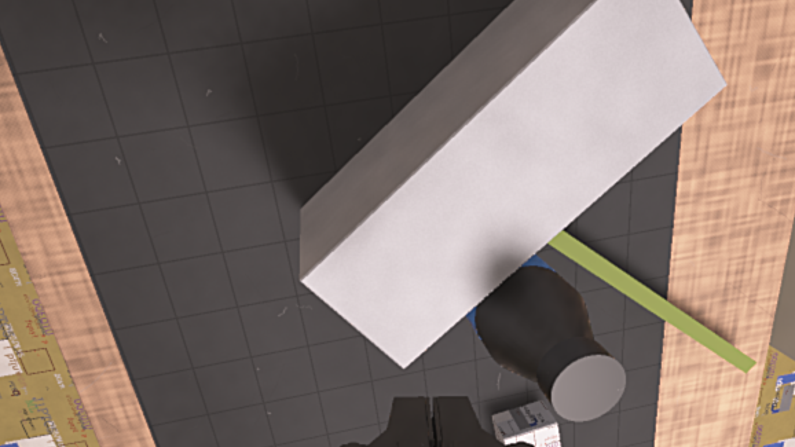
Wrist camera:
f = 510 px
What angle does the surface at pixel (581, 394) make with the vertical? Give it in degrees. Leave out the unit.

90

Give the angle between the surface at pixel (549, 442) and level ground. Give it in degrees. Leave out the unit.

0

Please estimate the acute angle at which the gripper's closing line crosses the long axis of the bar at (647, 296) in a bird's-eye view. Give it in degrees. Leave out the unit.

35

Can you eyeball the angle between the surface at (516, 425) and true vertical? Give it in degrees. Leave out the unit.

0

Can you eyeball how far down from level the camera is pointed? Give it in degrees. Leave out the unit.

69

